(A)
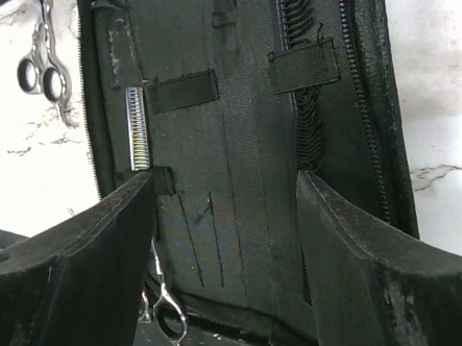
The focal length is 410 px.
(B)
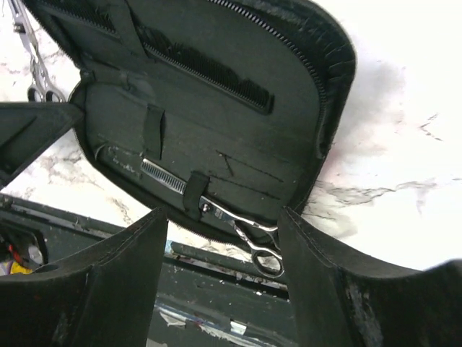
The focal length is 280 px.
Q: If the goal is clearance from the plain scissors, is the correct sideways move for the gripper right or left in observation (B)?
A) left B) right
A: B
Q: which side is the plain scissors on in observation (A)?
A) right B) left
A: B
